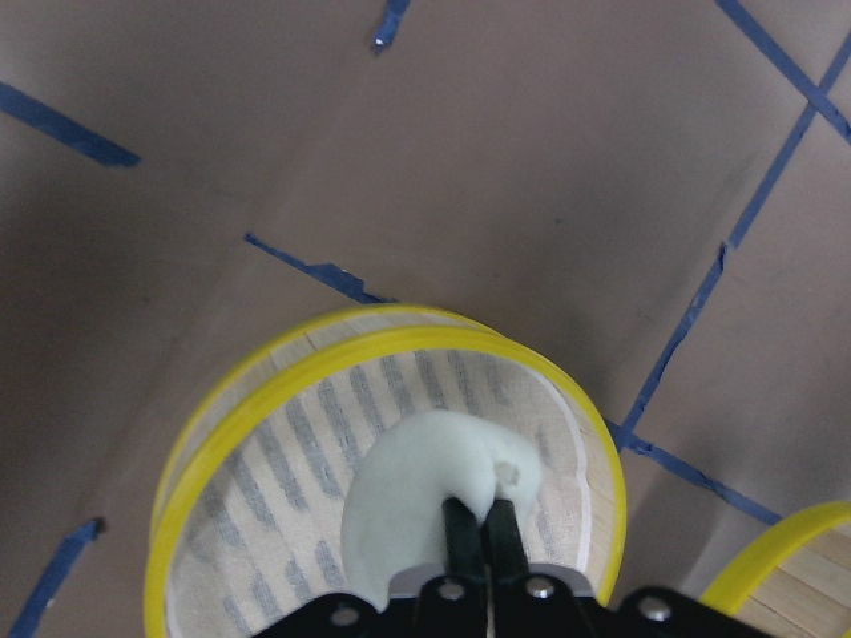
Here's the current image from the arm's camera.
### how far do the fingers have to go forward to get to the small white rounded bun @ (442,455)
0.6 inches

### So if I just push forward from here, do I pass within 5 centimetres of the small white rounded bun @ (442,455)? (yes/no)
Yes

